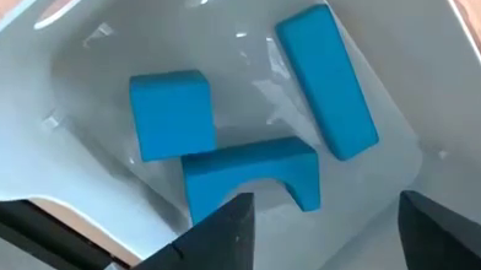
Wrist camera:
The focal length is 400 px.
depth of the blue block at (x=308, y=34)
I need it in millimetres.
Approximately 180 mm

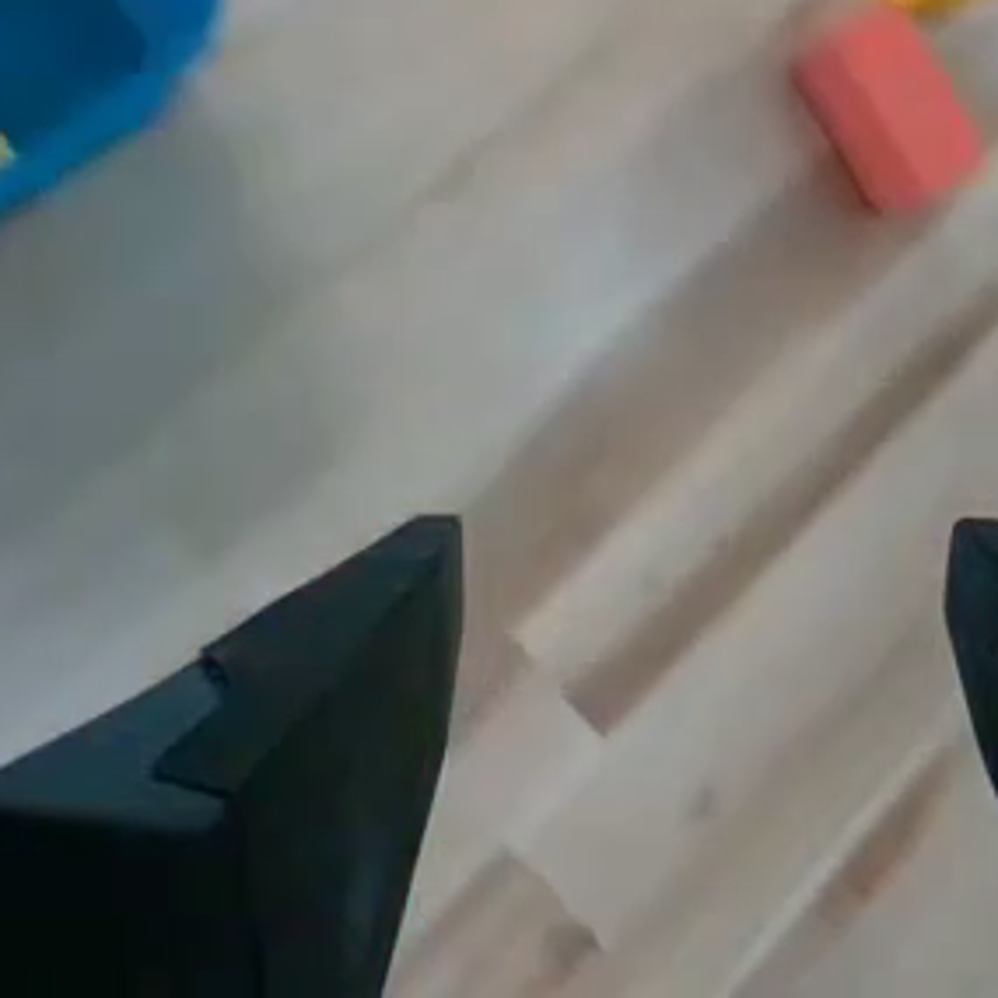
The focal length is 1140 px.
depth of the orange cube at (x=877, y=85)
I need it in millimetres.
Approximately 350 mm

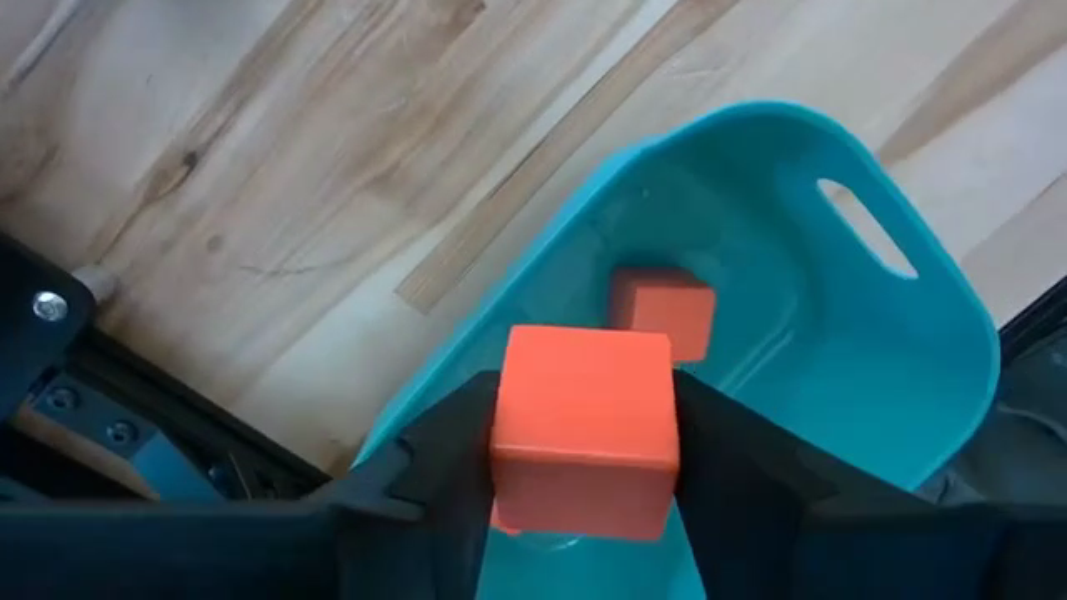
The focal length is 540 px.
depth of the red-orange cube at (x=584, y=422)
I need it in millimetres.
Approximately 89 mm

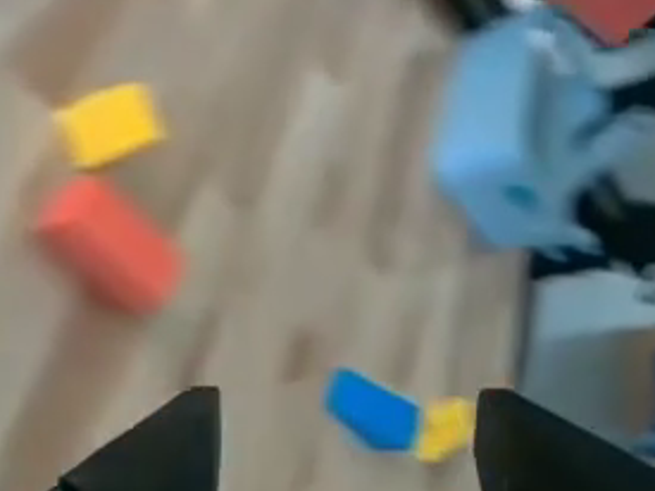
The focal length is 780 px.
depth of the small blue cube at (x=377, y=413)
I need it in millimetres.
Approximately 501 mm

